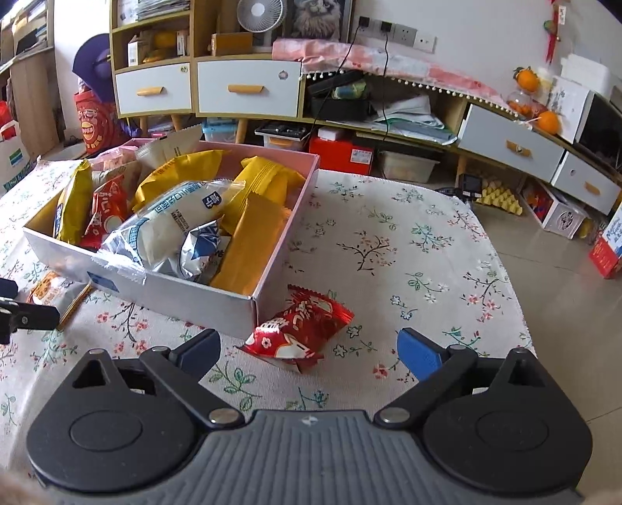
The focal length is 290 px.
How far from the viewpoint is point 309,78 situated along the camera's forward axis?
0.764 m

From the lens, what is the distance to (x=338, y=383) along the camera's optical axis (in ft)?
0.534

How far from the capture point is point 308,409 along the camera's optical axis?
150mm

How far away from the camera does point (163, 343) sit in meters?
0.166

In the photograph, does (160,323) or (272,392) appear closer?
(272,392)

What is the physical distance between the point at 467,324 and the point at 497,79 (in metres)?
1.193

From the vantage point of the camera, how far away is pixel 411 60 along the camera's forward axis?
2.374 feet

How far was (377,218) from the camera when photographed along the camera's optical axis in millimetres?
286

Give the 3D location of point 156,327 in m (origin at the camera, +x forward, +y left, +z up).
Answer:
(0.173, 0.102, -0.042)

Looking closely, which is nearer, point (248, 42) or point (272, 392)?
point (272, 392)

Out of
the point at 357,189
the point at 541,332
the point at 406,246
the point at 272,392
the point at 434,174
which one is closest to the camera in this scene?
the point at 272,392

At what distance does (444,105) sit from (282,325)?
40.66 inches

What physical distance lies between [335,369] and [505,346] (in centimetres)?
14.3

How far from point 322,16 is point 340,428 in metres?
1.199

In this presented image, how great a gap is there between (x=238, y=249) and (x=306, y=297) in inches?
2.18

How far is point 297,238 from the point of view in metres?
0.252

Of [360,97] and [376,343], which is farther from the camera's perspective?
[360,97]

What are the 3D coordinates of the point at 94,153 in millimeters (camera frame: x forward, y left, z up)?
(1004, 1000, 518)

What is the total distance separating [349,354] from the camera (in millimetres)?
178

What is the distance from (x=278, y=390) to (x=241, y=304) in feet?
0.182

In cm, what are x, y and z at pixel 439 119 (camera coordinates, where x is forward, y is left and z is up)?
(87.4, -47.4, 52.6)

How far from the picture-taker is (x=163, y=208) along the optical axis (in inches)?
6.87

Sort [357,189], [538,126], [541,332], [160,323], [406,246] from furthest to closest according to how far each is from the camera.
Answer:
1. [538,126]
2. [541,332]
3. [357,189]
4. [406,246]
5. [160,323]
